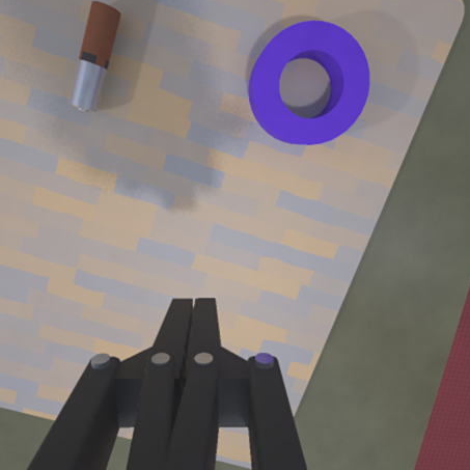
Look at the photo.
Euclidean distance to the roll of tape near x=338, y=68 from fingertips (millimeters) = 138
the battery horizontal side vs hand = left
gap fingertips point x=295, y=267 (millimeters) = 104
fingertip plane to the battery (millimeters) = 72
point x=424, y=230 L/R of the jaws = right
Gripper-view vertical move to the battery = up
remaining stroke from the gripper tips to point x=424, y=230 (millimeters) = 94
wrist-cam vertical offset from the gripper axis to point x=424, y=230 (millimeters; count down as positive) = -6
